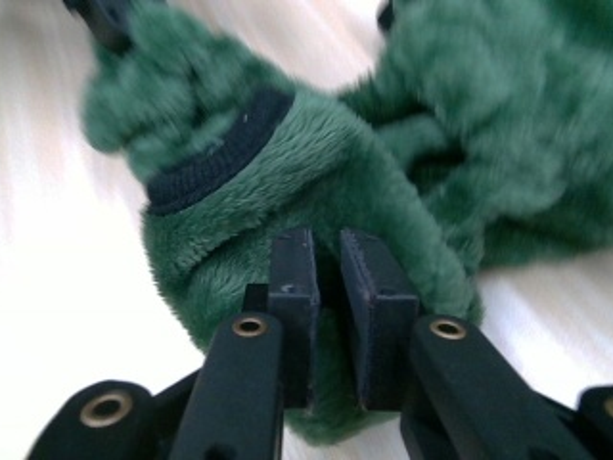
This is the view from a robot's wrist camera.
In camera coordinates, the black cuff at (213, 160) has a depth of 0.093 m.
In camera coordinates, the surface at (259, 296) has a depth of 0.082 m.
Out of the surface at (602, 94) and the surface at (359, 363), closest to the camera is the surface at (359, 363).
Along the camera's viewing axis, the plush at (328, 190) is 0.096 m out.
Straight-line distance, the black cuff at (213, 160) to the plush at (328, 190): 0.027 m.
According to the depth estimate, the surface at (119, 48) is 0.114 m from the camera.
